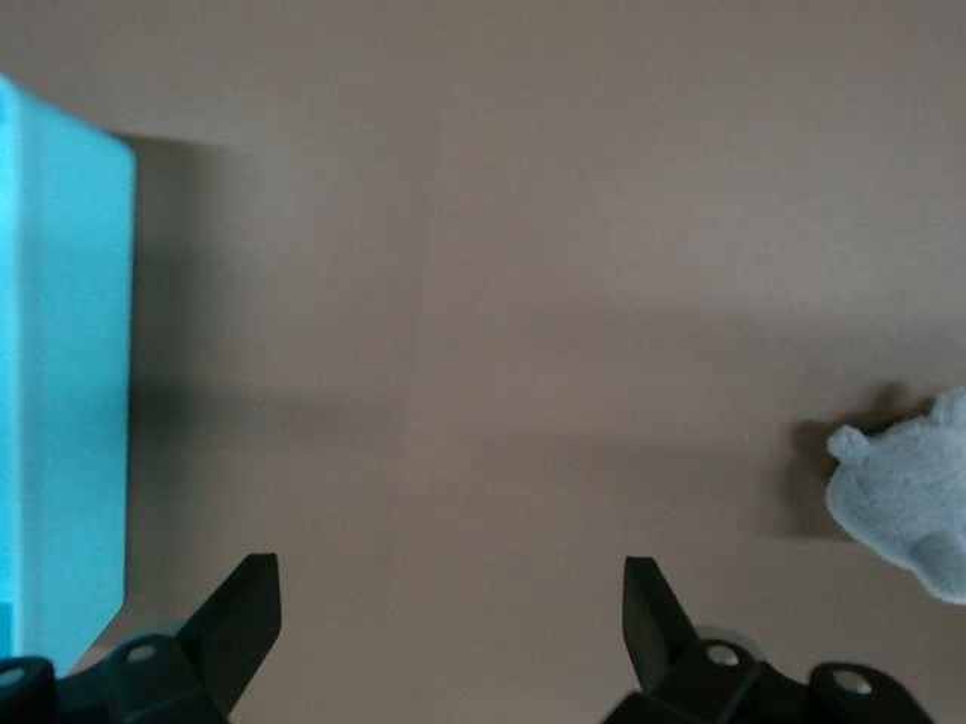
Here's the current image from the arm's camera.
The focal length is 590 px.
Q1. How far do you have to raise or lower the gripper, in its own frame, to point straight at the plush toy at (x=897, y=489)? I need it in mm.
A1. It's 23 millimetres down.

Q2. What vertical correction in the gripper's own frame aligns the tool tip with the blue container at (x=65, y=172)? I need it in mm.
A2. It's 145 millimetres up.

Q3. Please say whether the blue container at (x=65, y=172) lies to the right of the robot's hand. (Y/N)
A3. N

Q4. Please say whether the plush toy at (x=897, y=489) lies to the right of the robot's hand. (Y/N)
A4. Y

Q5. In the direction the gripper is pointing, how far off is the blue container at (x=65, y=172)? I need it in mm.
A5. Roughly 124 millimetres.

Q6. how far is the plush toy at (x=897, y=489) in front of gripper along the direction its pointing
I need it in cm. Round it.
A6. That'd be 17 centimetres.

